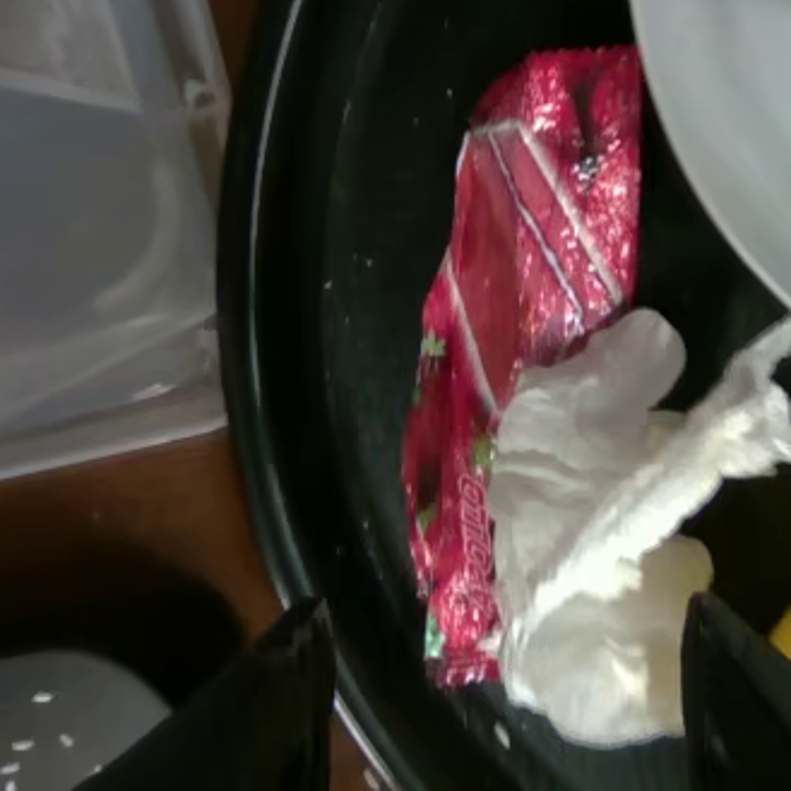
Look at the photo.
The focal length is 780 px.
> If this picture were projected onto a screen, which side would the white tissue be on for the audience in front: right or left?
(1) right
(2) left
(1) right
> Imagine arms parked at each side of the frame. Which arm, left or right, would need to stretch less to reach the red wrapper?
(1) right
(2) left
(1) right
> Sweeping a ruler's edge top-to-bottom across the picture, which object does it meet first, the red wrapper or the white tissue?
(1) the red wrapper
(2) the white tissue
(1) the red wrapper
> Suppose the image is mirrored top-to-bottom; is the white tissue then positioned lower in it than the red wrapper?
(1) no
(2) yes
(1) no
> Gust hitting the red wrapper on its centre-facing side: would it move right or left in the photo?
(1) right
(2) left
(1) right
